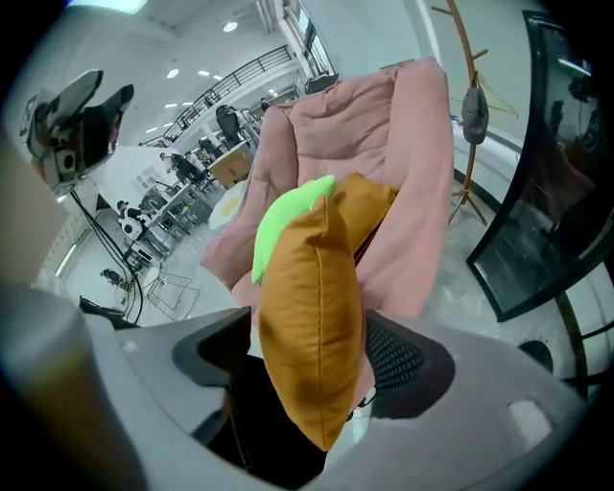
Tell me how far into the scene the plump orange fabric pillow at (312, 316) sits, measured from the camera. Measure in mm. Format: JSON

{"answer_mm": 81}

distance from camera to the spot at (351, 161), in mm? Format: JSON

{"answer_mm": 414}

Do you think the spot at (204, 127) or the spot at (389, 118) is closer to the camera? Format: JSON

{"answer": "spot at (389, 118)"}

How far off is the spot at (331, 143) from whoever took this picture, in mm? Format: JSON

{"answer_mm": 408}

What's the camera's distance to the spot at (425, 238), in mm? Format: JSON

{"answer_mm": 178}

So how far away from us is the spot at (259, 166) in this picture, in mm? Format: JSON

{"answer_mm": 516}

Give me the depth of the spot at (314, 189). Measure in mm. Format: JSON

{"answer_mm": 298}

If you stretched a string from the spot at (331, 143) straight to the spot at (425, 238), how long would it be, in mm? Format: JSON

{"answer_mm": 394}

